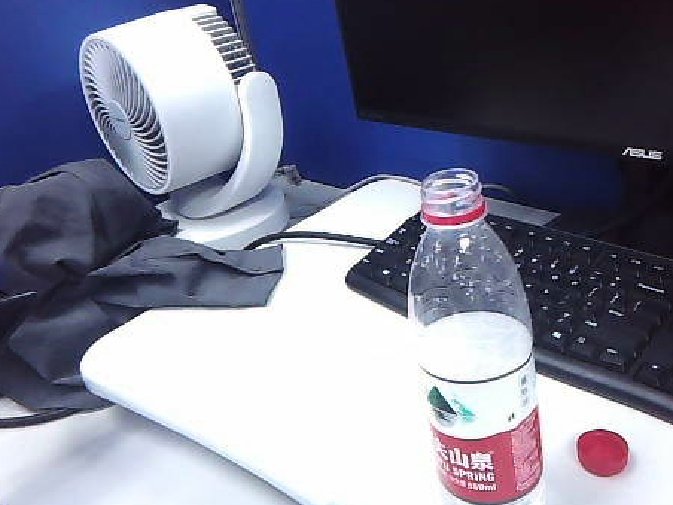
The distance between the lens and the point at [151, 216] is 80.8 centimetres.
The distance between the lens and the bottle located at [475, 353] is 33.1 centimetres.
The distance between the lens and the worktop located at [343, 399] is 53.6 centimetres.
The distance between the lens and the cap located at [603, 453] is 42.9 centimetres.
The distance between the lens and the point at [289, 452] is 49.7 centimetres.
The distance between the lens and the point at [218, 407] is 55.4 centimetres.
